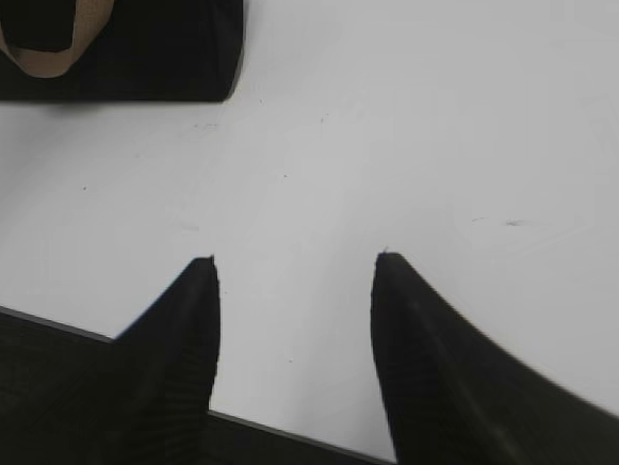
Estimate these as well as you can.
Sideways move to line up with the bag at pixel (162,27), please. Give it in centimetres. Left: 9.6 centimetres
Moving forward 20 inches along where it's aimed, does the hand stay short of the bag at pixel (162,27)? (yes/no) No
